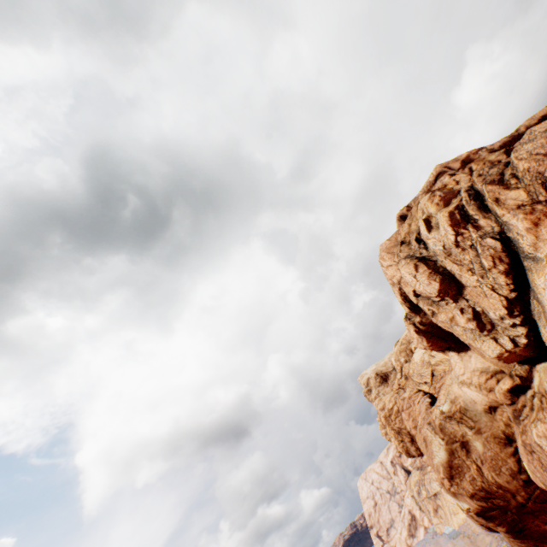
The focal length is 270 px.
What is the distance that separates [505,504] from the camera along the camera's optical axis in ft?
72.6

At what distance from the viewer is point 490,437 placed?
21781 mm

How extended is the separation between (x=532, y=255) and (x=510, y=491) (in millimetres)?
20471

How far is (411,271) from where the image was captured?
19.0 meters

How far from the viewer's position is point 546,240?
13.5 meters

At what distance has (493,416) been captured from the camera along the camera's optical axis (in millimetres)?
21766

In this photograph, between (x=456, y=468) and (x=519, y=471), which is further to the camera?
(x=456, y=468)

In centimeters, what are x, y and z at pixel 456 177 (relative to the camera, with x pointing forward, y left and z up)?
(2100, -1408, 738)

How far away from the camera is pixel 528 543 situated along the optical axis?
75.9 ft

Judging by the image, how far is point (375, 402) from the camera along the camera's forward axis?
71.8 metres

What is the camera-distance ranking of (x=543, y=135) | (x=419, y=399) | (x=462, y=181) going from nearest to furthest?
(x=543, y=135) < (x=462, y=181) < (x=419, y=399)

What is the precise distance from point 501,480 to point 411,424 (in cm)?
4252

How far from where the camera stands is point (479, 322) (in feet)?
55.3

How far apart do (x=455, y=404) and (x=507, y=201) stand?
688 inches

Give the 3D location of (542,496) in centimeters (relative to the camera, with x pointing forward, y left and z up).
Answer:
(2084, -2049, -1697)

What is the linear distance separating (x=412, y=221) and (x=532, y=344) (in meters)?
12.0

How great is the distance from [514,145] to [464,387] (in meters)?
20.8

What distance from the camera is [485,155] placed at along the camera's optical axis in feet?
78.4

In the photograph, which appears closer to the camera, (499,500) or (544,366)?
(544,366)

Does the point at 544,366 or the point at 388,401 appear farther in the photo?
the point at 388,401

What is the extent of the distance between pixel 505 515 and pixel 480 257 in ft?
75.8

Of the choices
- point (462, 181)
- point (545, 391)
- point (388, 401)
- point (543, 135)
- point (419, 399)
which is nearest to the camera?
point (545, 391)

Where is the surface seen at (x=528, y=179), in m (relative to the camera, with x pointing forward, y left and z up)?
(15.52, -14.47, 5.36)
